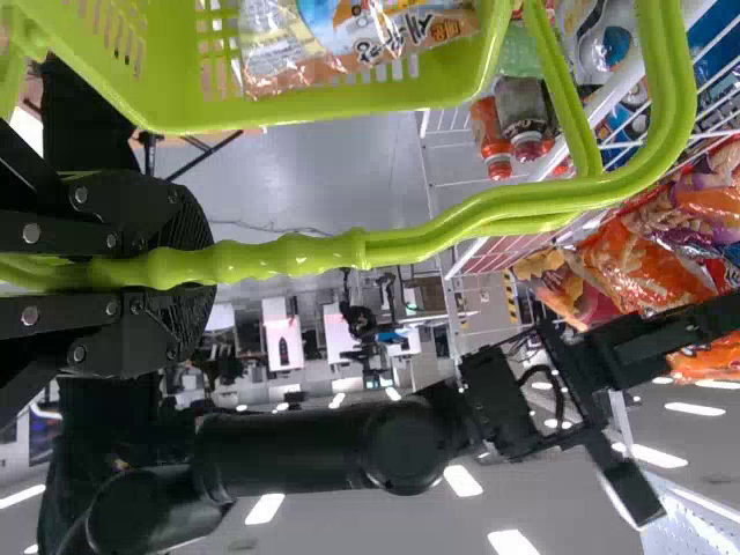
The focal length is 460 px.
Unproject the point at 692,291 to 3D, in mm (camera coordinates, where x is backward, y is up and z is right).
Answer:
(-482, -20, 346)

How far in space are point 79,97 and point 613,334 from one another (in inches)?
55.96

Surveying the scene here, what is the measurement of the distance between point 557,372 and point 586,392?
0.107 ft

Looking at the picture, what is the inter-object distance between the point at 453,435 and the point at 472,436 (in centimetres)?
1.7

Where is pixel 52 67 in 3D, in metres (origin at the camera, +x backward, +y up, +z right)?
(-1.208, 0.553, -0.850)

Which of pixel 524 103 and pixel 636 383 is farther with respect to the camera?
pixel 524 103

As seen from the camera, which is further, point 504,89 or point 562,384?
point 504,89

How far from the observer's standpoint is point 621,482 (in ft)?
1.158

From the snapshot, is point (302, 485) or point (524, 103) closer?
point (302, 485)

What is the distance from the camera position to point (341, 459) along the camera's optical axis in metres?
0.384

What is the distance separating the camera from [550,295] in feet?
2.183

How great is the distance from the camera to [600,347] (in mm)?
367

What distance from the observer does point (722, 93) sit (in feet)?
1.245

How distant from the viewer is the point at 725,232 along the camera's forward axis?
37.2 centimetres

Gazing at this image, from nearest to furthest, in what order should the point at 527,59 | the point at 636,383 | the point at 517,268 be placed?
1. the point at 636,383
2. the point at 527,59
3. the point at 517,268

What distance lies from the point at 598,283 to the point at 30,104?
5.278 feet

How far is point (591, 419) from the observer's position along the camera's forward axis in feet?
1.213

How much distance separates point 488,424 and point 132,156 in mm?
1416

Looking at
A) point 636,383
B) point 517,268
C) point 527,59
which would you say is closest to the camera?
point 636,383

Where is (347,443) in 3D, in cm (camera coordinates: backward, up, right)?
(-38.6, -14.5, -1.8)

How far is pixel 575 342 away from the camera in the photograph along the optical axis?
0.386 metres

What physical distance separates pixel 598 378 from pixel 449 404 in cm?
12.4

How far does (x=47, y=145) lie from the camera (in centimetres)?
122.2
